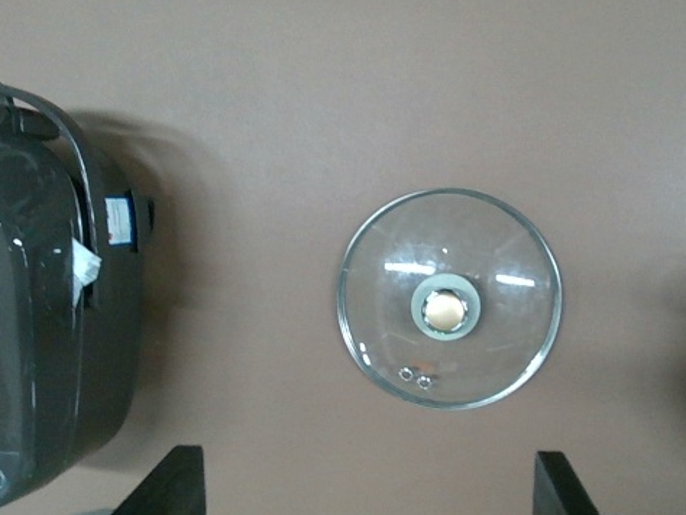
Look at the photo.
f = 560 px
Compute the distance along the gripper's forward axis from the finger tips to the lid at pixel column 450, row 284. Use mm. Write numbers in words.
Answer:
Four hundred six millimetres
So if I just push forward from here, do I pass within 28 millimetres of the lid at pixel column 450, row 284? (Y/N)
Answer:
N
